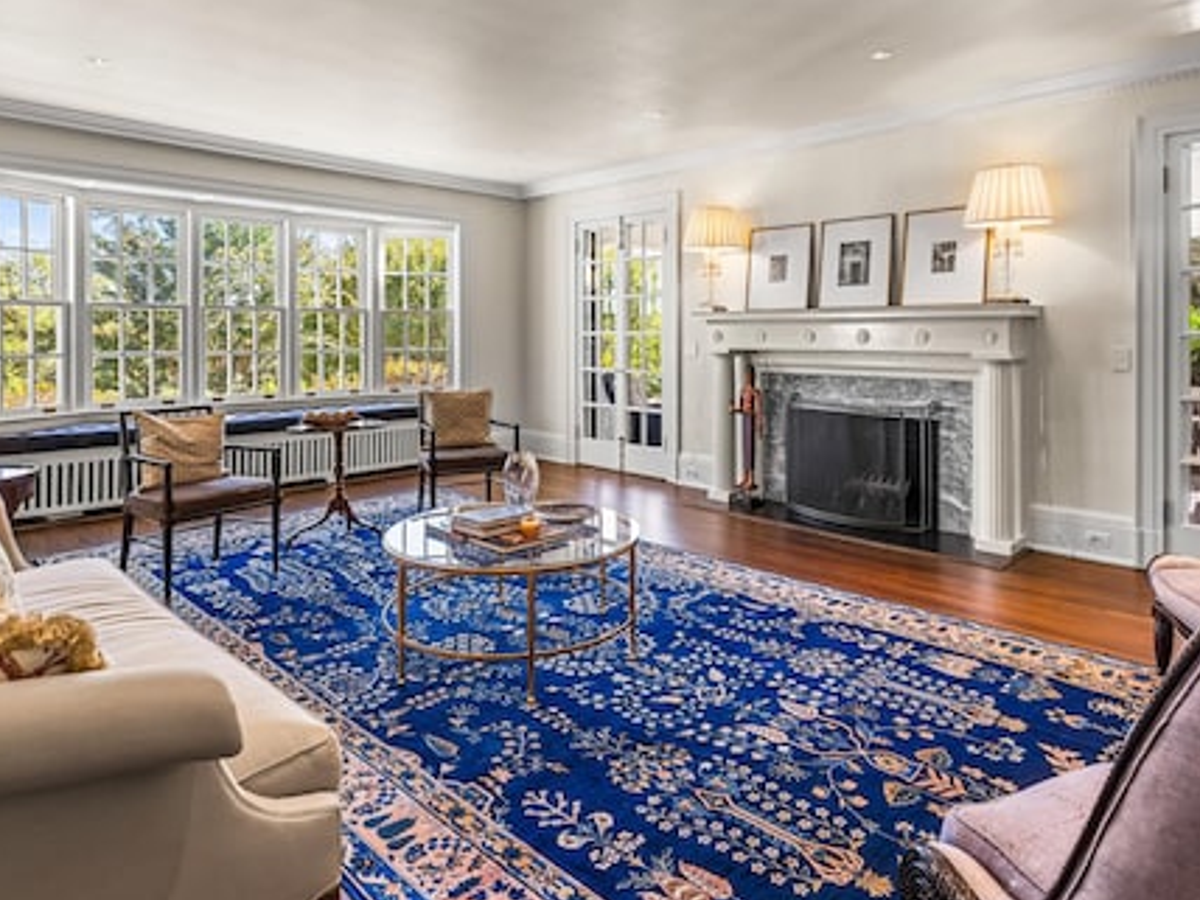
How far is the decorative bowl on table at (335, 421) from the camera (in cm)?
456.6
